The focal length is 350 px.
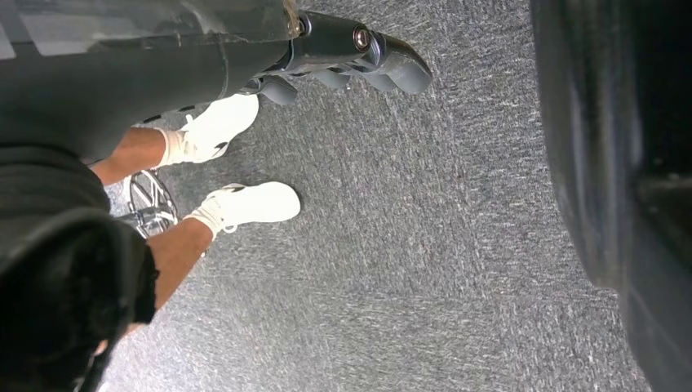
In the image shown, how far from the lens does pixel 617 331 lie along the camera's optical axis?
0.567 metres

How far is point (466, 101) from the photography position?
591 mm

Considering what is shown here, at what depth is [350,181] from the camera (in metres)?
0.773

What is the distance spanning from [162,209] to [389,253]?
0.791 meters

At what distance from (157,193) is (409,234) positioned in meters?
0.852

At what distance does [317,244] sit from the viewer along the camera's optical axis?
0.886 metres

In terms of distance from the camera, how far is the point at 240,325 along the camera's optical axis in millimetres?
1178

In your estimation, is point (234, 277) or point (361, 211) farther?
point (234, 277)

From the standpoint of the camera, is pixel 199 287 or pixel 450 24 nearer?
pixel 450 24

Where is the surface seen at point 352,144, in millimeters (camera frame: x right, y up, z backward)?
(12, 102, -745)

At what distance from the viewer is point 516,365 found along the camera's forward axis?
0.679 metres

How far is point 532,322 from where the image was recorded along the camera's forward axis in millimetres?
639

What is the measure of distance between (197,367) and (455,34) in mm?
1499

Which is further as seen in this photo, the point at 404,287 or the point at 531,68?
the point at 404,287

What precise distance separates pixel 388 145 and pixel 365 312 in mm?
417

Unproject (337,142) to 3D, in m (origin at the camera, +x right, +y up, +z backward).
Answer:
(-0.020, 0.110, -0.765)

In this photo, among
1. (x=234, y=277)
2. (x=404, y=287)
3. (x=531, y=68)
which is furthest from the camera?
(x=234, y=277)

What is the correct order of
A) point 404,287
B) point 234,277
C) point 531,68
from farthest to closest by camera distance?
point 234,277
point 404,287
point 531,68

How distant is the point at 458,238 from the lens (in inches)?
26.46

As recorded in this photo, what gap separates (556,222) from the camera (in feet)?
1.867

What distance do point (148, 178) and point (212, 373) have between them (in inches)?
30.83

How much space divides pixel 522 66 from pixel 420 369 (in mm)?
668

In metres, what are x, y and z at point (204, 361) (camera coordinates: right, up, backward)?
(-0.556, -0.657, -1.366)
